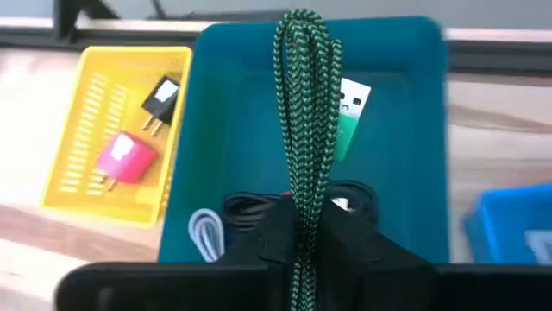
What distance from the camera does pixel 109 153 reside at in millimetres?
259

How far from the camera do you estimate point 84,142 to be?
0.861ft

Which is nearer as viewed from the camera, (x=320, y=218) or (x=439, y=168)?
(x=320, y=218)

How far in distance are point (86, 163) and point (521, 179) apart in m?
0.38

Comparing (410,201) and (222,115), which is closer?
(410,201)

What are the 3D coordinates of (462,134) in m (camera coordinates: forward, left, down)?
(0.237, -0.158, -0.020)

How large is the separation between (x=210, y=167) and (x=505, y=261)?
0.816 feet

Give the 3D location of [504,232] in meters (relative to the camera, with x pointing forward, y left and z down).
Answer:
(0.213, -0.175, 0.057)

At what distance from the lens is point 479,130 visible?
0.23 m

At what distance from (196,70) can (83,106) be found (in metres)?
0.12

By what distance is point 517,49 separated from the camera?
22.6cm

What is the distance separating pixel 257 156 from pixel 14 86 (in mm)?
331

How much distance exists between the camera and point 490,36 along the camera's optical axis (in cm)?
24.1

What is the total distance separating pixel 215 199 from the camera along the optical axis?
10.27 inches

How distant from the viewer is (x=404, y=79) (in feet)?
0.81

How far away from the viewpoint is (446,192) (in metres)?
0.17

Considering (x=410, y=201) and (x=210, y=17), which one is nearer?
(x=410, y=201)
